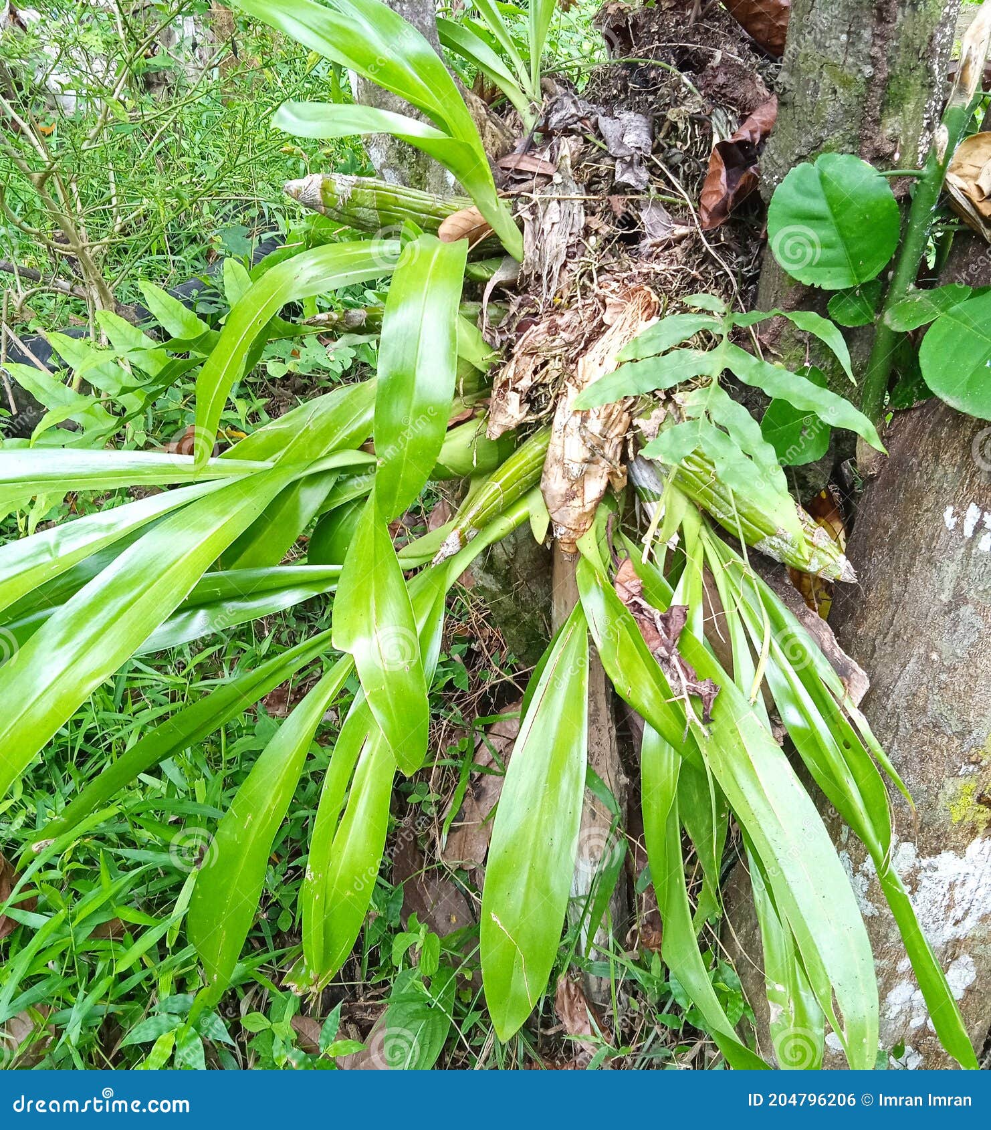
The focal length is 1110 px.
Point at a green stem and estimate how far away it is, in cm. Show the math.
Position in the image: (910, 258)
Endpoints: (864, 414), (957, 104)
Apparent span = √((957 - 864)² + (414 - 104)²) = 324 px
Physical span ≈ 19.7 cm
Depth = focal length × physical span / apparent span = 1110 × 19.7 / 324 = 67.5 cm
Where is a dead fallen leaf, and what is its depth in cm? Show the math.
Position in the image: (592, 426)
Endpoints: (561, 546), (633, 288)
Apparent span = √((633 - 561)² + (546 - 288)²) = 268 px
Physical span ≈ 17.2 cm
Depth = focal length × physical span / apparent span = 1110 × 17.2 / 268 = 71.2 cm
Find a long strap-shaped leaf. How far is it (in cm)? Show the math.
Position in the image: (846, 789)
Endpoints: (729, 553), (973, 1064)
Apparent span = √((973 - 729)² + (1064 - 553)²) = 566 px
Physical span ≈ 33.6 cm
Depth = focal length × physical span / apparent span = 1110 × 33.6 / 566 = 65.9 cm
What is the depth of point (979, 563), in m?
0.681
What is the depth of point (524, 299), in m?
0.758
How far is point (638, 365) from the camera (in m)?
0.631
